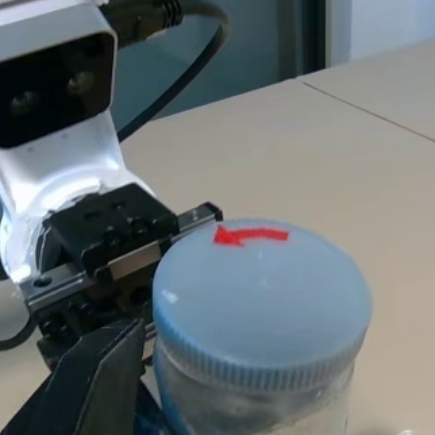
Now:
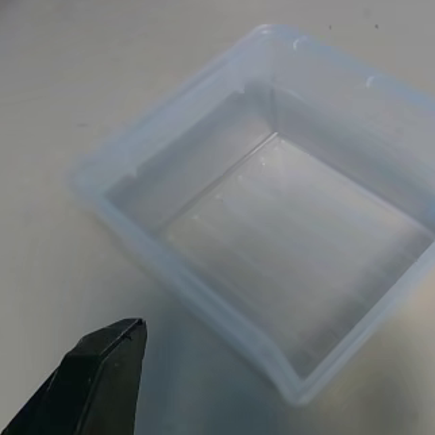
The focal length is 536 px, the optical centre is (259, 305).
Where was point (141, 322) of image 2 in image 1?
on the gripper
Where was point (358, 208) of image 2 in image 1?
out of view
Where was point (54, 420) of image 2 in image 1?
on the gripper
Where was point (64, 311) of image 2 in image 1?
out of view
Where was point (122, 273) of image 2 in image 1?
out of view
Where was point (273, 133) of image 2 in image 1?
out of view
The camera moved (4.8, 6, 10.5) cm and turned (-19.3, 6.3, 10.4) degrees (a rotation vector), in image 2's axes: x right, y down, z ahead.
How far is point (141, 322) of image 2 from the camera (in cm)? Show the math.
Same point in image 1: it moves with the camera, so can't triangulate
Depth by eye ≈ 12.4 cm
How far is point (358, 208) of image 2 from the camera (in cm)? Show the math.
Same point in image 1: out of view, so can't triangulate
Depth by eye ≈ 21.4 cm
